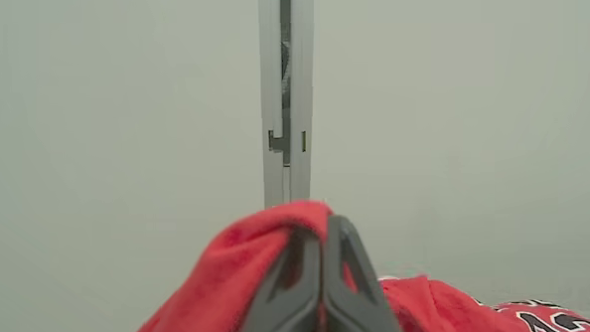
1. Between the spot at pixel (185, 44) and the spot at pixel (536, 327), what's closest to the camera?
the spot at pixel (536, 327)
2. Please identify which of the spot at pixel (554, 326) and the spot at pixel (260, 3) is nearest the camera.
the spot at pixel (554, 326)
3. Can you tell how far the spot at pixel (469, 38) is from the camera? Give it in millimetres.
830 millimeters
